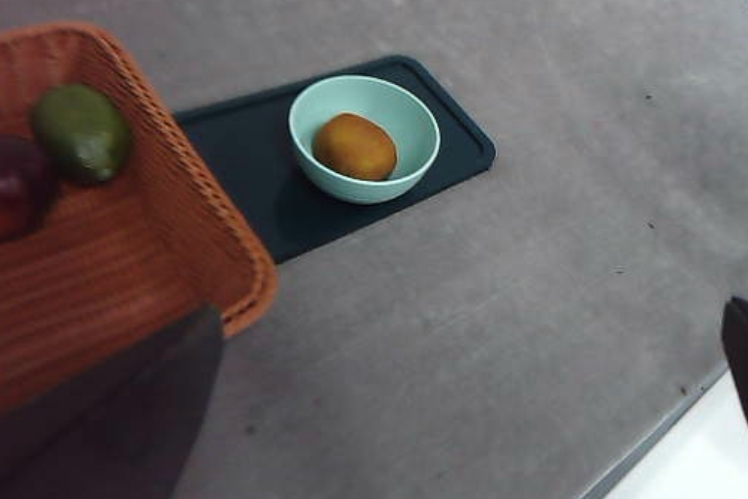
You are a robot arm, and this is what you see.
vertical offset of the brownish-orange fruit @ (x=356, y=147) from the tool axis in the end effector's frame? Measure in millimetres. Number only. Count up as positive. -110
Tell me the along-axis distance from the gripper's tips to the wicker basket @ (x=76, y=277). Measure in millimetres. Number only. 282
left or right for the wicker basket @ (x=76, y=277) left
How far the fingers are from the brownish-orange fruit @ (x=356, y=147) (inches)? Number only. 17
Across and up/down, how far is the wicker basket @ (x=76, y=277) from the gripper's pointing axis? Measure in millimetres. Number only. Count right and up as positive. [-260, -156]
